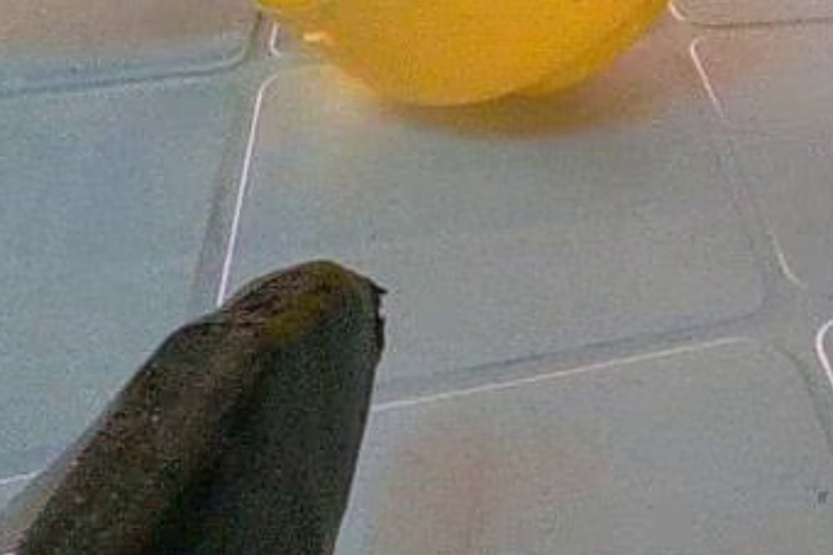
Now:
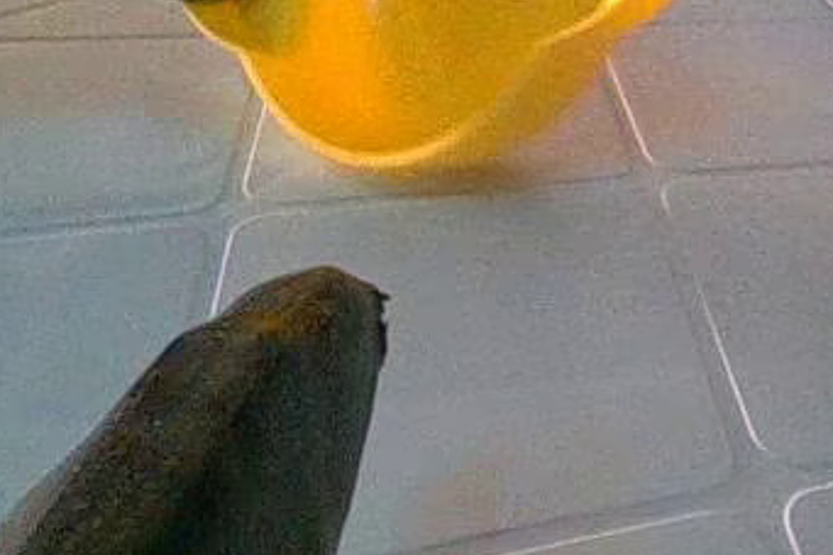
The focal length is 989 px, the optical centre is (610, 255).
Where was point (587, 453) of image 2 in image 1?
[619, 287]
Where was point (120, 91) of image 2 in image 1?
out of view
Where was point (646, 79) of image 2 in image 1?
out of view
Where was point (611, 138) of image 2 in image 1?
out of view
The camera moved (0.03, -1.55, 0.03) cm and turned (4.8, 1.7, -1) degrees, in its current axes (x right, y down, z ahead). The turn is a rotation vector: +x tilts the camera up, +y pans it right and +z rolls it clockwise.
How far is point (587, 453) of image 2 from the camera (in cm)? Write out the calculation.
In image 1: (619, 287)
Lens distortion: small
With the camera's turn undone = (619, 287) rotated by (-4.8, -1.7, 1) degrees = (588, 370)
Parallax in y = 370 - 453 = -83 px
Pixels from centre = 370 - 255 = 115 px
Depth = (focal length * move down - pixels from centre * move ahead) / parallax = (989 * (-1.55) - 115 * 0.03) / (-83) = (-1532.95 - 3.45) / (-83) = -1536.4 / (-83) = 18.5 cm
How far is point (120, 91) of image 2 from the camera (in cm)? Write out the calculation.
In image 1: out of view, so can't triangulate
Depth ~ 27.3 cm
